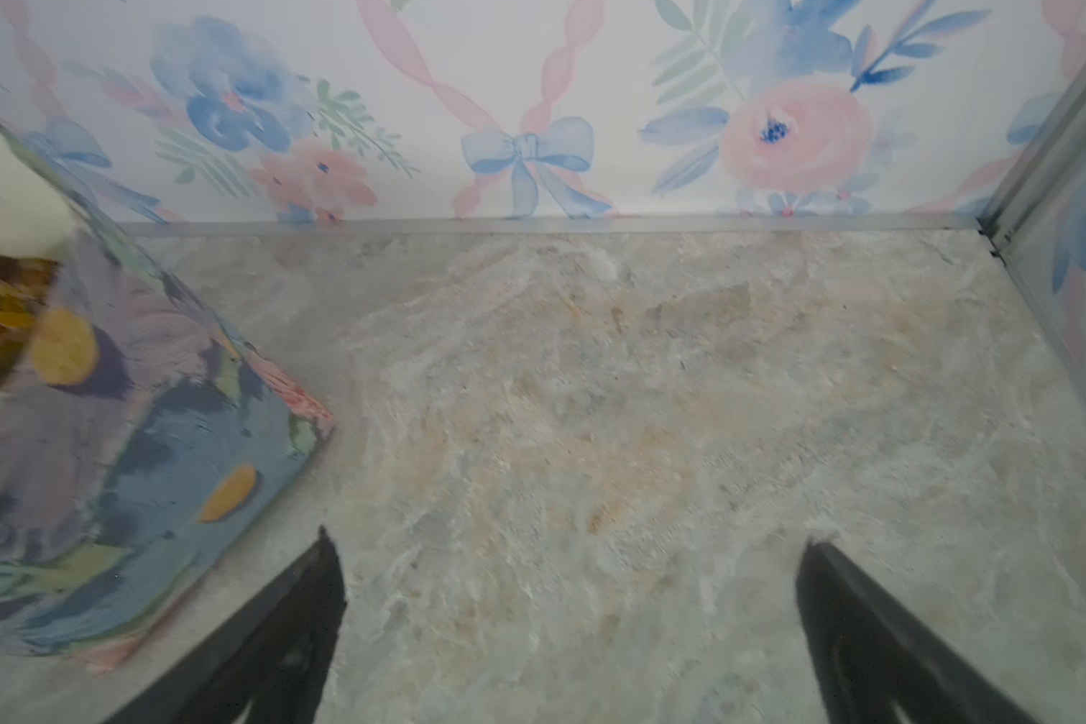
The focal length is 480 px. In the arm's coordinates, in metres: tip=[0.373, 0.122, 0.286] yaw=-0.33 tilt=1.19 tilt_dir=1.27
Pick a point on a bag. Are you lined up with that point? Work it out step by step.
Bag: at (113, 430)
Going straight down, the gripper lands at: (603, 691)
Error right in the picture: about -0.211 m
Error up in the picture: about 0.079 m
Picture right, in the arm's axes = (cos(yaw), sin(yaw)) = (cos(-0.33), sin(-0.33)) = (0.946, -0.324)
Picture up, in the arm's axes = (-sin(yaw), cos(yaw)) = (0.324, 0.946)
Move = error right * picture right + error up * picture up = -0.211 * (0.946, -0.324) + 0.079 * (0.324, 0.946) = (-0.174, 0.143) m
Target = tip + move = (0.373, 0.122) + (-0.174, 0.143) = (0.199, 0.265) m
Length of the move = sqrt((-0.174)^2 + 0.143^2) = 0.225 m
Lined up (within 0.02 m)? 0.225 >= 0.02, so no
